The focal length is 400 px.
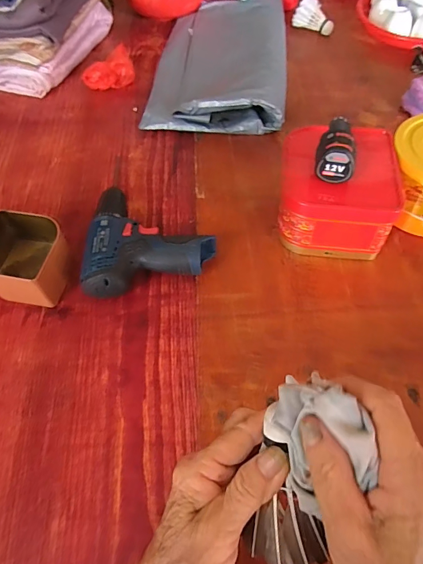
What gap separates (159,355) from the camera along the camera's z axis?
46.6 cm

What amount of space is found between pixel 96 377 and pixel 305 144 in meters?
0.37

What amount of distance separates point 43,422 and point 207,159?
445mm

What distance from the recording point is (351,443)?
196 mm

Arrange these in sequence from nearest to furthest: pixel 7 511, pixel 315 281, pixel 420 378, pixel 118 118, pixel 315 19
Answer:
pixel 7 511
pixel 420 378
pixel 315 281
pixel 118 118
pixel 315 19

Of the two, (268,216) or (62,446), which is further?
(268,216)

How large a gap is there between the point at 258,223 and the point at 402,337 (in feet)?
0.78

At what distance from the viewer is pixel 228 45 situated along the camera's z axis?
0.79m

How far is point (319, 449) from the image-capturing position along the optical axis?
0.671 ft

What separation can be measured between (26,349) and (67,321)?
5.6 centimetres

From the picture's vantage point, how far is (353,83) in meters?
0.75

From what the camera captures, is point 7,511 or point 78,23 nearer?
point 7,511

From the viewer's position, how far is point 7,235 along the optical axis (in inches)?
21.09

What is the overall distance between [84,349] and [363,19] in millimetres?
870

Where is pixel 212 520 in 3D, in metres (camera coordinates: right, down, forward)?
(0.001, 0.130, 0.216)

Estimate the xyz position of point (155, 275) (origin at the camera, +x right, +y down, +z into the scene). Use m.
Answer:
(-0.073, -0.008, 0.524)

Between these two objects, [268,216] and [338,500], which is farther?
[268,216]

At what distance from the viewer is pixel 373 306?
48.1 cm

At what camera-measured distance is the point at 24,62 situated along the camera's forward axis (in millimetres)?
717

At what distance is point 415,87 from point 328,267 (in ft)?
1.27

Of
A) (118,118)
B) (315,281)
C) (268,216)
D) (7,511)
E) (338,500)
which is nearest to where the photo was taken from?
(338,500)

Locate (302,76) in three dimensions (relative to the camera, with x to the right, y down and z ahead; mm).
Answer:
(176, -395, 764)

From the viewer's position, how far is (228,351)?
1.514 feet
